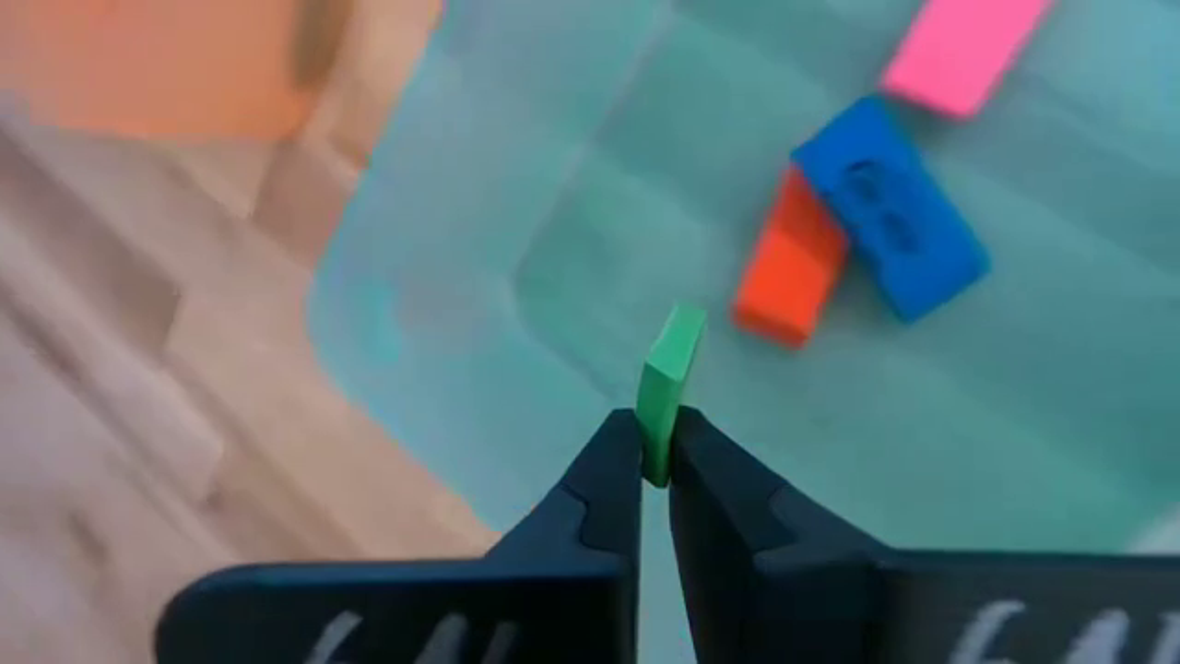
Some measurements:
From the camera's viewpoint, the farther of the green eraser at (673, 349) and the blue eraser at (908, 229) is the blue eraser.
